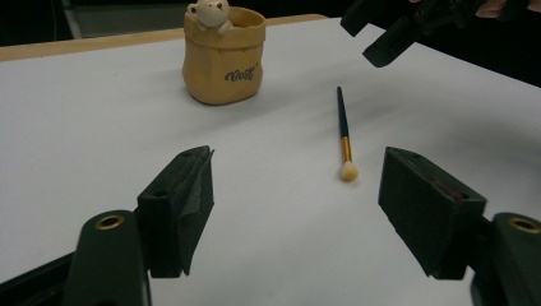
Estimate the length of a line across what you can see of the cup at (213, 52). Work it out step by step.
Real size ≈ 7.4 cm
Endpoints: (186, 52), (262, 53)
Apparent size = √((262 − 186)² + (53 − 52)²) = 76 px
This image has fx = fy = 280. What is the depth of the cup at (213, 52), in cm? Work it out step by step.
Distance from the camera = focal length × real size ÷ apparent size = 280 × 7.4 ÷ 76 = 27.3 cm
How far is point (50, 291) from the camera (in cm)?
5.7
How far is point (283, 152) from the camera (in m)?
0.244
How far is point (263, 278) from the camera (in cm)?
15.5
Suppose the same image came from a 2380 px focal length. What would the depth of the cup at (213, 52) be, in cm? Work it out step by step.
Distance from the camera = focal length × real size ÷ apparent size = 2380 × 7.4 ÷ 76 = 231.7 cm
